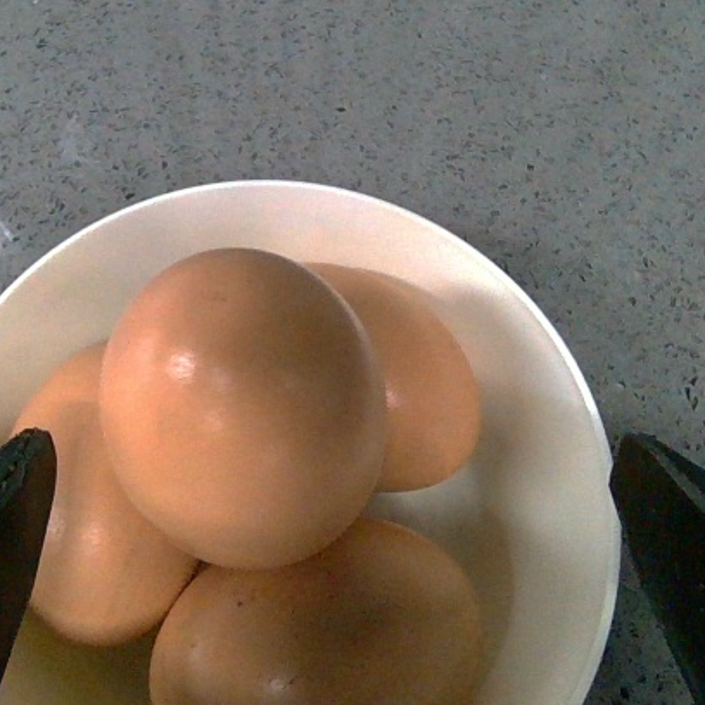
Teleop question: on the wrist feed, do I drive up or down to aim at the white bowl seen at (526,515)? Down
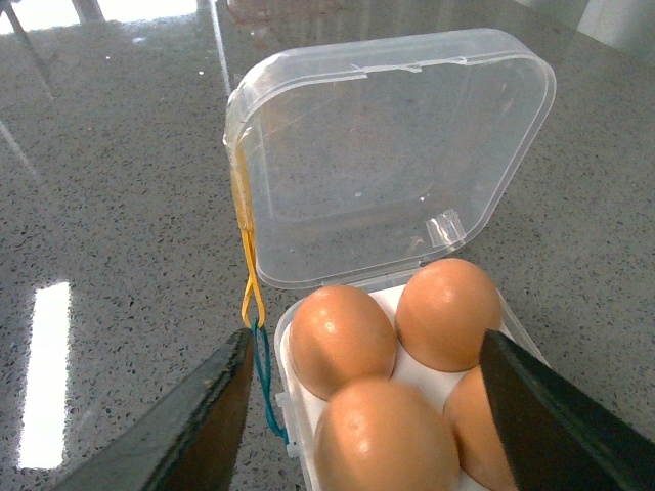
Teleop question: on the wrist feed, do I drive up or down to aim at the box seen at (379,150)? Up
